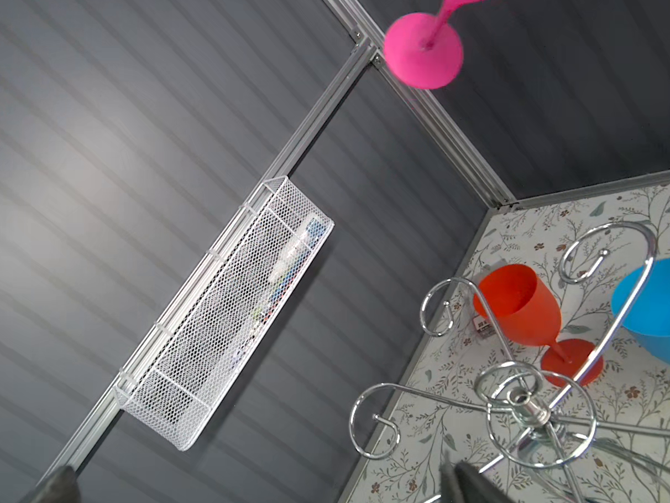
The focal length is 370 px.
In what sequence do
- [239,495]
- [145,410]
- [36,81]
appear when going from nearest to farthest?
1. [145,410]
2. [36,81]
3. [239,495]

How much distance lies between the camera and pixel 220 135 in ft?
2.095

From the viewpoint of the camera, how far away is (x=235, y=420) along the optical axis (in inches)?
24.64

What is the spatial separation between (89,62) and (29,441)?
1.777ft

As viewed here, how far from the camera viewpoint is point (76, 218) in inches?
19.77

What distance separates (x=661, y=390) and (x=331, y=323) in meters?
0.450

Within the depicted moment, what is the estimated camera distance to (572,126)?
784mm

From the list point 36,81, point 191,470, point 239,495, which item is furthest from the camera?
point 239,495

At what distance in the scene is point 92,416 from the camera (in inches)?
19.33

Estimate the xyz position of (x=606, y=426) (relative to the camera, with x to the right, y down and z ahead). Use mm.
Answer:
(317, 199, 512)

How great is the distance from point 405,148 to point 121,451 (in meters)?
0.777

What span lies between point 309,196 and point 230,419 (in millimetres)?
413

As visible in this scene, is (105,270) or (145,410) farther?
(105,270)

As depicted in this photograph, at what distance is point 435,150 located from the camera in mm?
918

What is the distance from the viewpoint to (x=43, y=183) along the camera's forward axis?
1.578 ft

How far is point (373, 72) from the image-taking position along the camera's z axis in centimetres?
83.2

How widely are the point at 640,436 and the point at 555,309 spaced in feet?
0.508

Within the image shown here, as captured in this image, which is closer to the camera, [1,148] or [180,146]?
[1,148]

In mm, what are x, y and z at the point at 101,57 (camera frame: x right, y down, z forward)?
(-364, -283, 534)

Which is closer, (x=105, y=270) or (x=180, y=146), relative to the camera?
(x=105, y=270)

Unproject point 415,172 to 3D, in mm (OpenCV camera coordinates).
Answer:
(166, -160, 883)

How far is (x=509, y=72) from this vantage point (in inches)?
29.83
